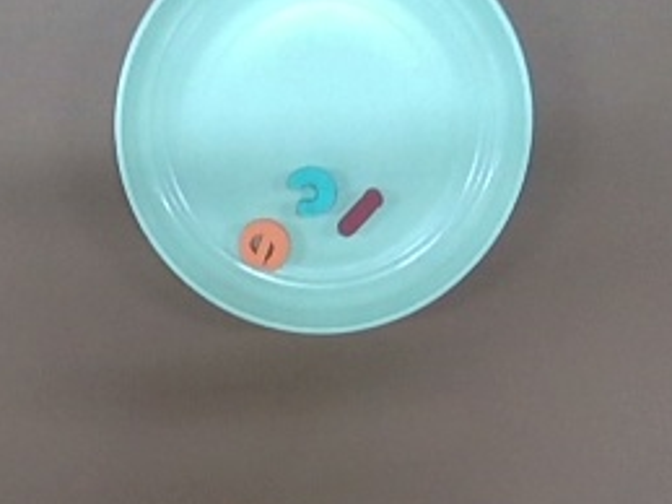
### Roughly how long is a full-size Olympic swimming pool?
An Olympic swimming pool is 50 metres long.

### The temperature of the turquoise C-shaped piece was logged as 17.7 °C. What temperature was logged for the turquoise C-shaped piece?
Its temperature was logged as 17.7 °C.

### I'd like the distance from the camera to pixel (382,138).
51.0 cm

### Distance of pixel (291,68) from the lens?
49.9 cm

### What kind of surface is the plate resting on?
A plain grey-brown surface.

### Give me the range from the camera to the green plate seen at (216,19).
48.9 cm

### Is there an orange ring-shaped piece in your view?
Yes, there is.

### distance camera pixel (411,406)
55.6 cm

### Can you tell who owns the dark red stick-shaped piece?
No, I can't tell who owns it from the photo.

